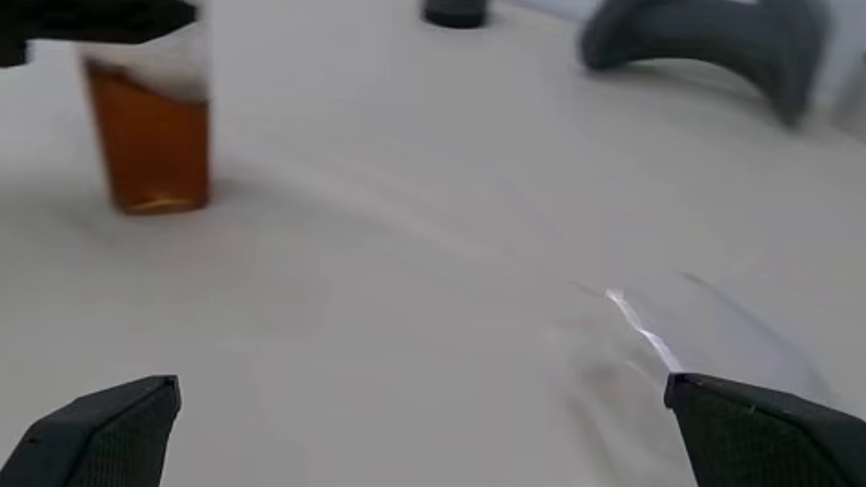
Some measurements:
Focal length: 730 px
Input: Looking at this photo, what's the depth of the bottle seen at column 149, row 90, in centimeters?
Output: About 33.5cm.
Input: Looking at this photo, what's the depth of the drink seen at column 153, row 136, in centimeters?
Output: About 35.5cm.
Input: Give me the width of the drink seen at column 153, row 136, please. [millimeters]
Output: About 51mm.
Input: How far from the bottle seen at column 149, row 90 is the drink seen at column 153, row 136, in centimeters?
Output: About 2.6cm.
